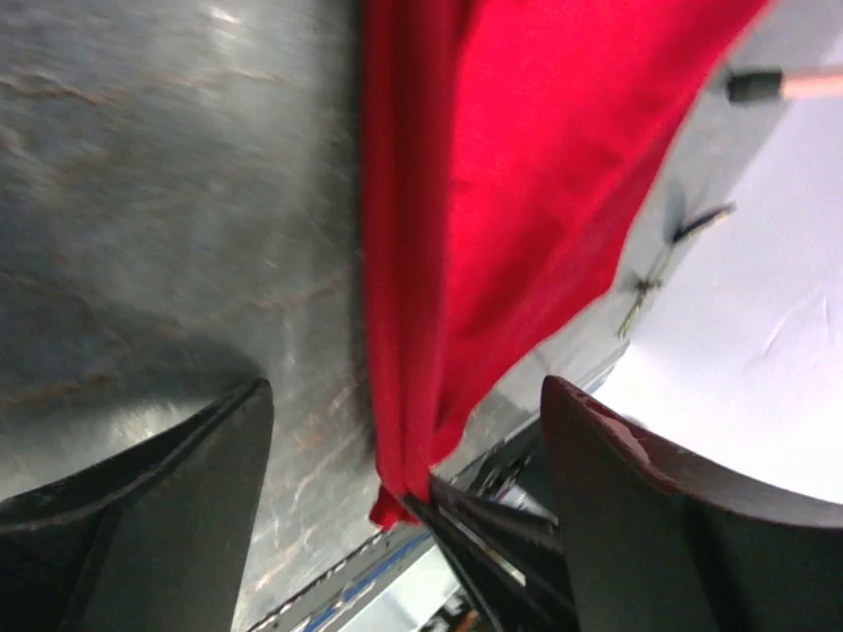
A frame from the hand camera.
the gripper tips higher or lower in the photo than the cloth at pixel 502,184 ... lower
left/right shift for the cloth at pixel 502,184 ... right: 3.1 cm
